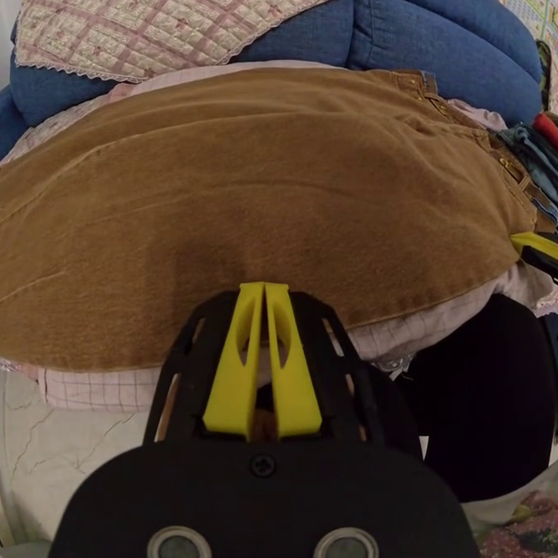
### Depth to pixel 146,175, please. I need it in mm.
152mm

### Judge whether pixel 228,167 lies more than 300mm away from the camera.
no

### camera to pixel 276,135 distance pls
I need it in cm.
17.2cm

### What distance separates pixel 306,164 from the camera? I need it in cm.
16.6cm

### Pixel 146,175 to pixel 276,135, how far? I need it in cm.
10.6cm

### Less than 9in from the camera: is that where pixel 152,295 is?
yes

